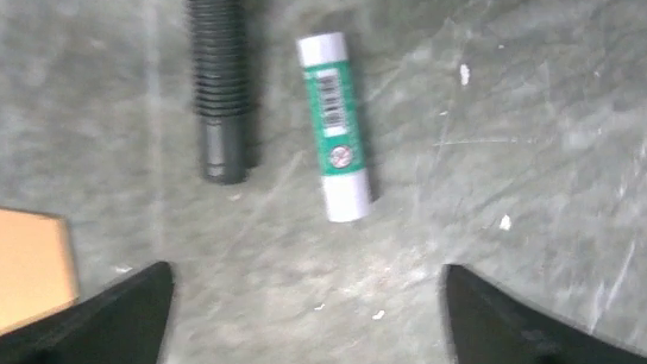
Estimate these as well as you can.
the small white cap located at [347, 187] lateral offset relative to the gripper (centimeters; use signs: + is right): +1.3
the green glue stick located at [322, 49] lateral offset relative to the gripper (centimeters; positive means right): +0.2
remaining stroke from the jaw tips to the small white cap located at [347, 187] (centimeters): 7.5
